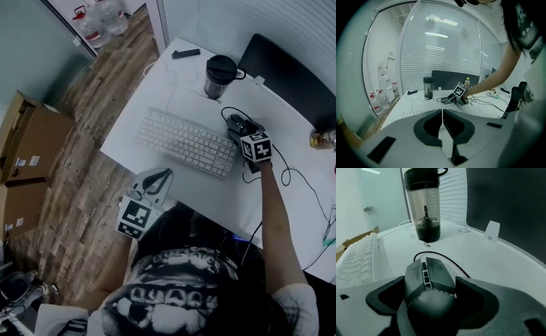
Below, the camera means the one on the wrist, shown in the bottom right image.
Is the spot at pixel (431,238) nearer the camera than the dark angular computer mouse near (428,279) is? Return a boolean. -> False
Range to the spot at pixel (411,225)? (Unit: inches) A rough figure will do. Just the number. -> 14
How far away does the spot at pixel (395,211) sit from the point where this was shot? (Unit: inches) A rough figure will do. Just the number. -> 41
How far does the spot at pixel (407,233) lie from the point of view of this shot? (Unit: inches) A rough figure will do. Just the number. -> 11
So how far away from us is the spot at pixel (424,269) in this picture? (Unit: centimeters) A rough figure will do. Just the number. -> 11
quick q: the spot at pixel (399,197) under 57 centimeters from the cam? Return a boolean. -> False
